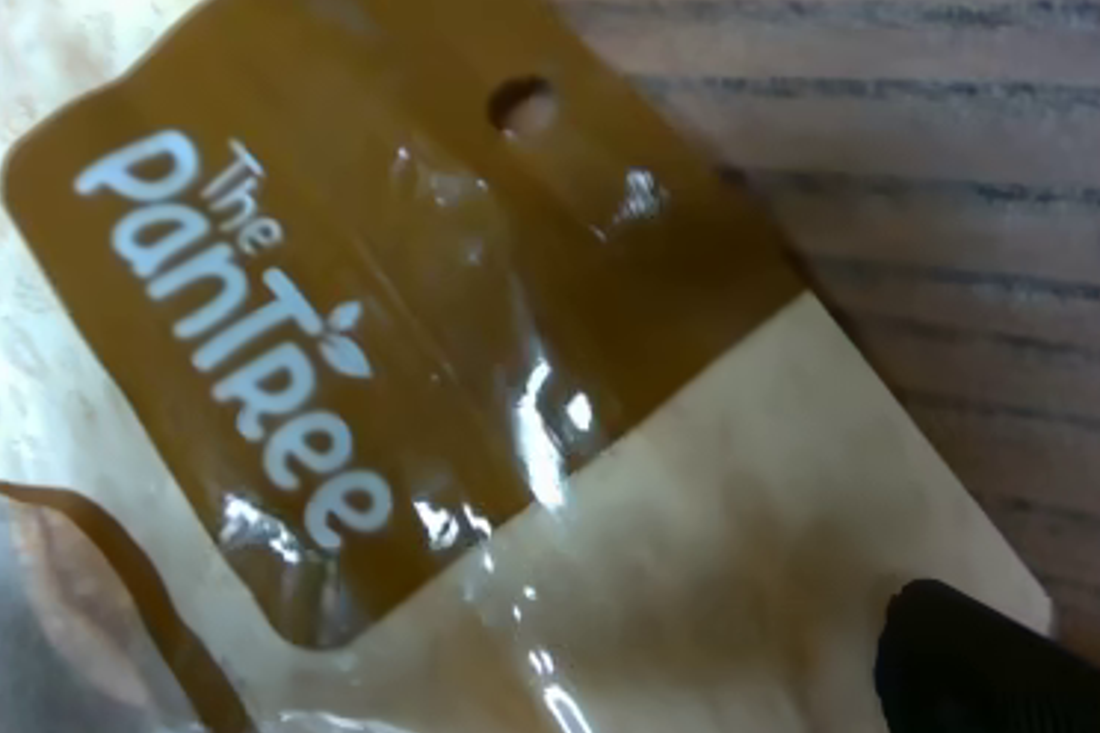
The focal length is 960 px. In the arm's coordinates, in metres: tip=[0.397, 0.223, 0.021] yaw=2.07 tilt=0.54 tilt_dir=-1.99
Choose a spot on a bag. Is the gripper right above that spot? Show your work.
Bag: pixel (300, 347)
Where the gripper would land: (475, 575)
Offset right in the picture ≈ -0.021 m
Offset up in the picture ≈ 0.025 m
Picture right, in the arm's axes = (cos(yaw), sin(yaw)) = (cos(2.07), sin(2.07)) = (-0.479, 0.878)
Picture up, in the arm's axes = (-sin(yaw), cos(yaw)) = (-0.878, -0.479)
Move = offset right × picture right + offset up × picture up = -0.021 × (-0.479, 0.878) + 0.025 × (-0.878, -0.479) = (-0.012, -0.030) m
New position = tip + move = (0.397, 0.223) + (-0.012, -0.030) = (0.385, 0.193) m
Length of the move = √((-0.012)² + (-0.030)²) = 0.032 m
Lined up (within 0.02 m)? 0.032 ≥ 0.02, so no
